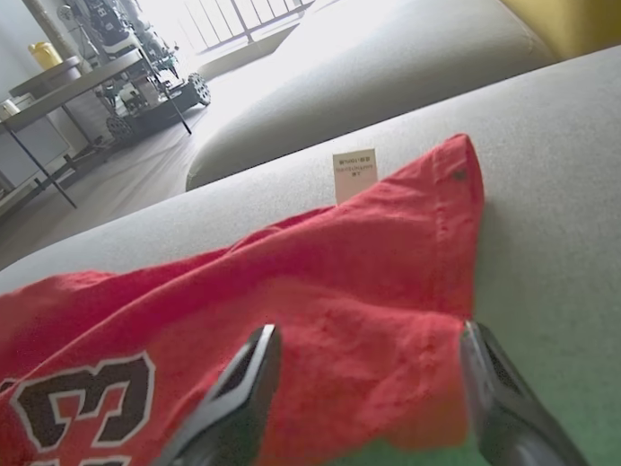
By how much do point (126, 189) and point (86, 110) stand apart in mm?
1002

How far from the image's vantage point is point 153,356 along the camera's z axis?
19.2 centimetres

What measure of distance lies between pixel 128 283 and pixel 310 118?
17.58 inches

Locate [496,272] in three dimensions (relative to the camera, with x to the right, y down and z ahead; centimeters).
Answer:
(8.0, 1.7, 18.3)

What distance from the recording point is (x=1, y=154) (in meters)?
2.26

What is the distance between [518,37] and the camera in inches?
21.06

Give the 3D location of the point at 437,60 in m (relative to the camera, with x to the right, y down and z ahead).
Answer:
(0.165, -0.223, 0.575)

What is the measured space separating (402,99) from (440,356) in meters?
0.49

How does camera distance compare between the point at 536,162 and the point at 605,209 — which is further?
the point at 536,162

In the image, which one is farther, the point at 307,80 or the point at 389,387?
the point at 307,80

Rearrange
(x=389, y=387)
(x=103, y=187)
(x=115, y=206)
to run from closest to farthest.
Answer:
(x=389, y=387) < (x=115, y=206) < (x=103, y=187)

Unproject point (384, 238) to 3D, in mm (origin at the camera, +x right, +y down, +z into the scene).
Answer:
(32, 2, 188)

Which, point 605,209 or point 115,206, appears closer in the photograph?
point 605,209

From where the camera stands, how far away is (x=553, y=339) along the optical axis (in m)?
0.15

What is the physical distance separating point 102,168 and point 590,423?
2702mm

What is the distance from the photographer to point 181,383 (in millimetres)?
179

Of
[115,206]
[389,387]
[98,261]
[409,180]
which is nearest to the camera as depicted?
[389,387]

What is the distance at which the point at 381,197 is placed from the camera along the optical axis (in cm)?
21.7

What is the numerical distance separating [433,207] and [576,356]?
8.9 centimetres

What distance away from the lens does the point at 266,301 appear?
0.19m

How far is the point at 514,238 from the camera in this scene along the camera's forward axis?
0.20 meters

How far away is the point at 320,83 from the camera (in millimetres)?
697

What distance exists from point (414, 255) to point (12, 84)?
3.19 m
